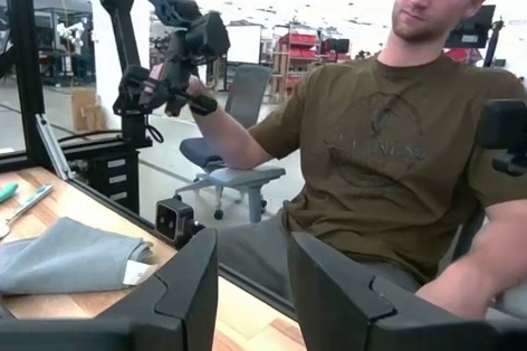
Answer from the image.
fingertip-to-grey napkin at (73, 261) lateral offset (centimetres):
left: 17.7
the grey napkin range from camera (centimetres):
40.4
